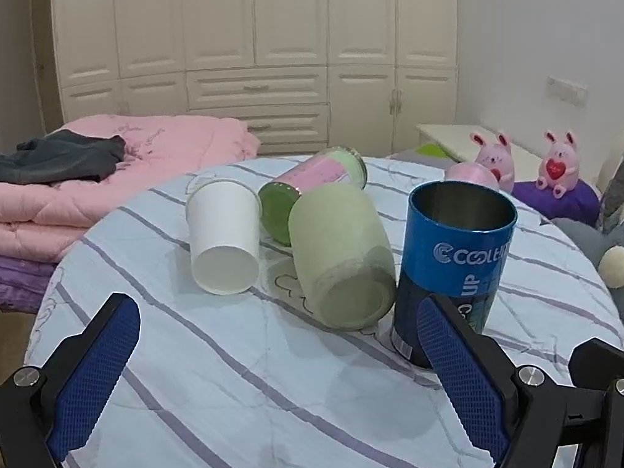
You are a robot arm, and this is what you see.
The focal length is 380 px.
depth to the striped quilt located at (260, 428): 0.176 metres
width of the white cup located at (223, 240) in scene: 0.058 metres
the pale green cup located at (341, 256)/the white cup located at (223, 240) farther from lens: the white cup
